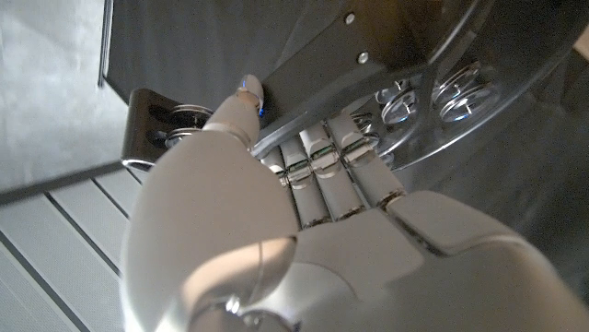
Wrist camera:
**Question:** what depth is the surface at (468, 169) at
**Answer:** 44.8cm.

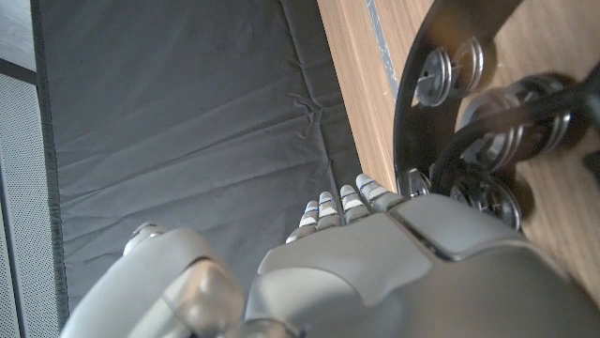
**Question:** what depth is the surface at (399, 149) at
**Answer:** 16.8cm.

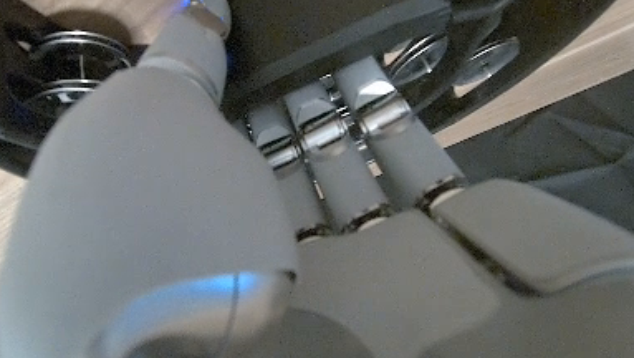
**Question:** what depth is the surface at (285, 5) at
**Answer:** 9.8cm.

